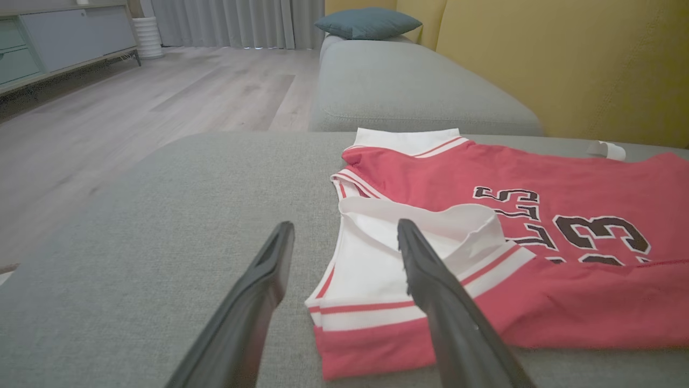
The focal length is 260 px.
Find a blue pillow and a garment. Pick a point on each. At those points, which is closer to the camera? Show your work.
Blue pillow: at (374, 23), depth ≈ 142.5 cm
Garment: at (589, 212), depth ≈ 24.4 cm
Depths: 24.4 < 142.5
Closer to the camera: garment
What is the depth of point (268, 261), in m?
0.082
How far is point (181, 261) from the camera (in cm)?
20.4
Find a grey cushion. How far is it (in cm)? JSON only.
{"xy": [111, 297], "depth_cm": 18.0}
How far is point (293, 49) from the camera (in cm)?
318.6
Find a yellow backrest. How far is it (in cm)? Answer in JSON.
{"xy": [587, 57], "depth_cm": 53.2}
